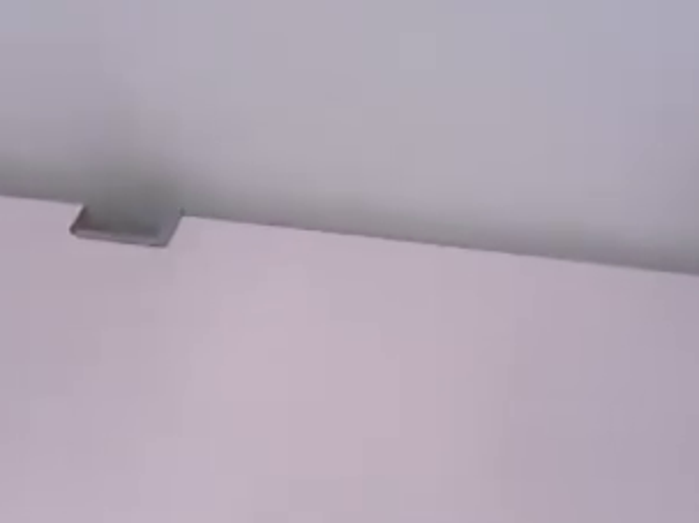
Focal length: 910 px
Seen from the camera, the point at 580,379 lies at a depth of 463 millimetres.
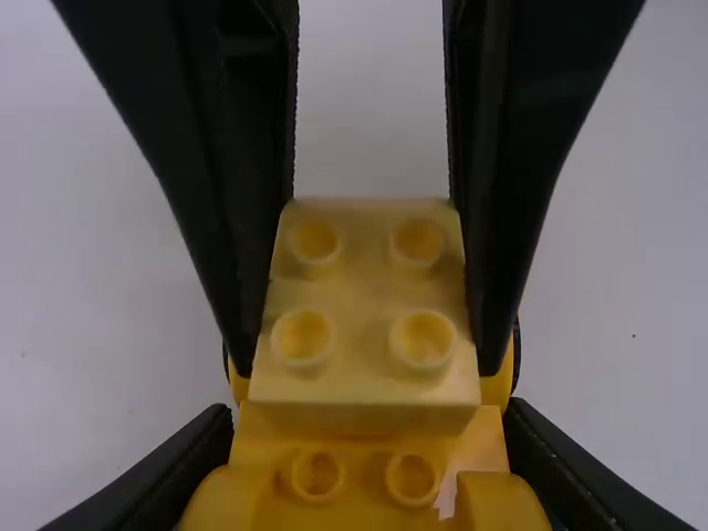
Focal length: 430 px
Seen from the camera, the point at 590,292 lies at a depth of 124 millimetres.
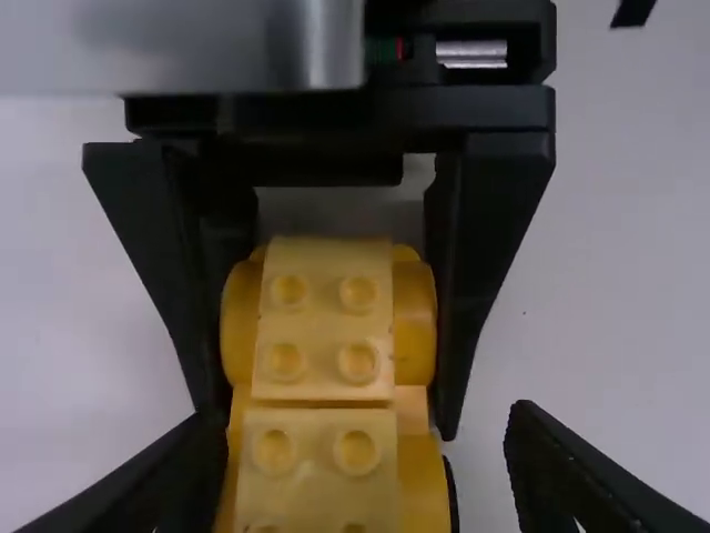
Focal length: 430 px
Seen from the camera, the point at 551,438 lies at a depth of 74 millimetres.
